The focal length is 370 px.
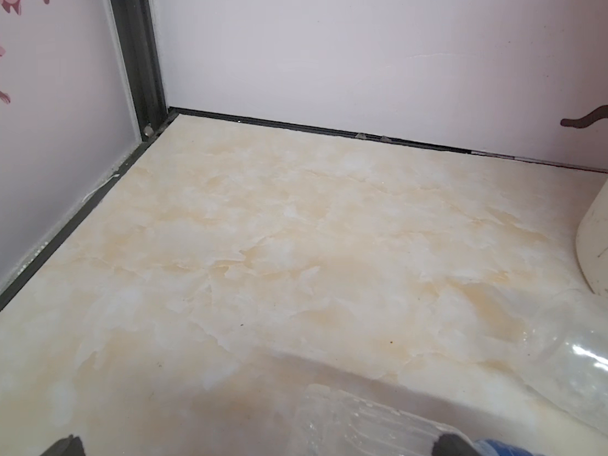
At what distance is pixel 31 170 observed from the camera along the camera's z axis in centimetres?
30.1

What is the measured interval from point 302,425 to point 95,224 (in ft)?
0.726

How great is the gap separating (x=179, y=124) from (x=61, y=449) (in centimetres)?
38.3

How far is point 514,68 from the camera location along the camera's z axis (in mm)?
398

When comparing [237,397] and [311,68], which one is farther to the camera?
[311,68]

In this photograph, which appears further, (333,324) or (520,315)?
(520,315)

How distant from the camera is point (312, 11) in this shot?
1.281 feet

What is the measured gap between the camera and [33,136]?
0.984 ft

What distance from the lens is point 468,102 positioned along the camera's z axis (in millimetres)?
422

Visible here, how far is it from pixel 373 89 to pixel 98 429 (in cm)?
39.2

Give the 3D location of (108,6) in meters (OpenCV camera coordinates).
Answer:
(-0.208, -0.218, 0.375)

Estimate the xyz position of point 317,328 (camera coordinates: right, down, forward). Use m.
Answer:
(0.007, 0.061, 0.238)

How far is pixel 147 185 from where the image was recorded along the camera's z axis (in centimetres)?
33.0

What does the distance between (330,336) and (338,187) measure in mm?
153

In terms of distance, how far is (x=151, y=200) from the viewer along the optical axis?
0.315 meters

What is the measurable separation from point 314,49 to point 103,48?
22.5 centimetres

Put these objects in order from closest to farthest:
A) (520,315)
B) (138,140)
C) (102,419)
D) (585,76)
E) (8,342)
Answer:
(102,419)
(8,342)
(520,315)
(585,76)
(138,140)

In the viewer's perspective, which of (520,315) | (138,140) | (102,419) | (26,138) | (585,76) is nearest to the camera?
(102,419)

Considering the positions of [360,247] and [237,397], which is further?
[360,247]

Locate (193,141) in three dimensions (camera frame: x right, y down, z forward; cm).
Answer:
(-12.2, -8.7, 39.0)

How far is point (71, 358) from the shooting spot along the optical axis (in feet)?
0.660

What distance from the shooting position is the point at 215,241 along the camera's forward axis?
28.5 cm

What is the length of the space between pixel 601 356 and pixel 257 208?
24.0cm
